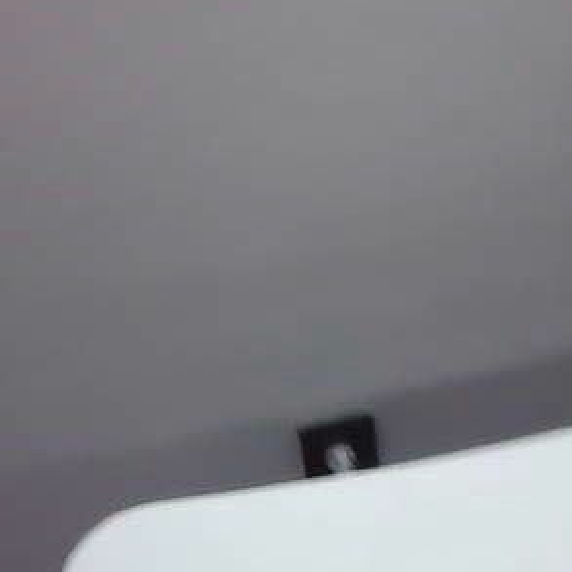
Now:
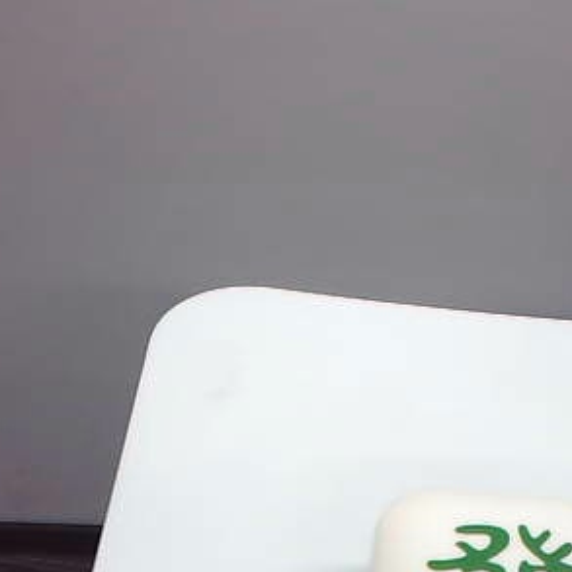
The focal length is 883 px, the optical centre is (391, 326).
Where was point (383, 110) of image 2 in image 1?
[236, 259]
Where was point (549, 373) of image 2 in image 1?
[420, 526]
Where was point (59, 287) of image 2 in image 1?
out of view
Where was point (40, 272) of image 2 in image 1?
out of view
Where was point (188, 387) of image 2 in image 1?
out of view
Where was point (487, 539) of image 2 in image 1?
out of view
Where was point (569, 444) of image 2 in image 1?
out of view
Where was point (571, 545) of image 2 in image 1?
out of view
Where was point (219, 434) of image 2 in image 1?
out of view
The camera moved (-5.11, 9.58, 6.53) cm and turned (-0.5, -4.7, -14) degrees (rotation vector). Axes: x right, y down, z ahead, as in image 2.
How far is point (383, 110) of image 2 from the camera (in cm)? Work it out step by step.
Same point in image 1: (236, 259)
Lens distortion: small
Corrected for the turn = (236, 259) rotated by (0.5, 4.7, 14) degrees = (330, 226)
Parallax in y = 226 - 110 = 116 px
Pixels from centre = 226 - 326 = -100 px
Depth = (focal length * move down - pixels from centre * move ahead) / parallax = (883 * 9.58 - (-100) * 6.53) / 116 = (8459.14 - (-653)) / 116 = 9112.14 / 116 = 78.6 cm
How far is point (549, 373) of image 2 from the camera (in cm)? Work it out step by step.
Same point in image 1: (420, 526)
Lens distortion: small
Corrected for the turn = (420, 526) rotated by (0.5, 4.7, 14) degrees = (443, 529)
Parallax in y = 529 - 373 = 156 px
Pixels from centre = 529 - 326 = 203 px
Depth = (focal length * move down - pixels from centre * move ahead) / parallax = (883 * 9.58 - 203 * 6.53) / 156 = (8459.14 - 1325.59) / 156 = 7133.55 / 156 = 45.7 cm
